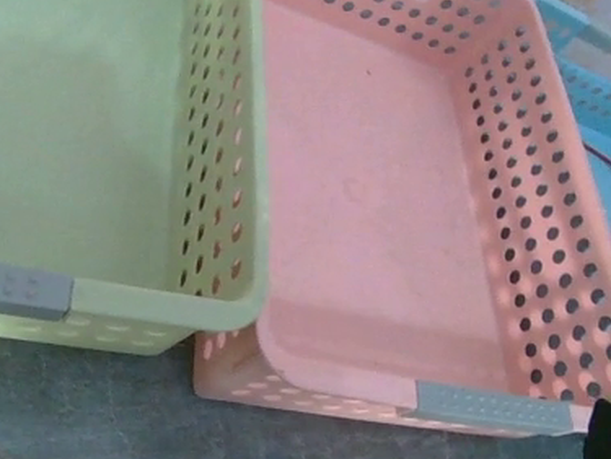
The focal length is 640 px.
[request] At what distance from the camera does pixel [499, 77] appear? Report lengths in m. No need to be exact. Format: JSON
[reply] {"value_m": 0.44}
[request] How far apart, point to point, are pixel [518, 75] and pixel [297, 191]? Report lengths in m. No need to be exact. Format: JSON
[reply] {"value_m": 0.18}
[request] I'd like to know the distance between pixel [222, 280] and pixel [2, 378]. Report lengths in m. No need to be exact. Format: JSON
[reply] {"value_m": 0.09}
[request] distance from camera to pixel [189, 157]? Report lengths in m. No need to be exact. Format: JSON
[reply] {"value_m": 0.30}
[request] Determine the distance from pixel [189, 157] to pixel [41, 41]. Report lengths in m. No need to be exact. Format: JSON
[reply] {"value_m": 0.10}
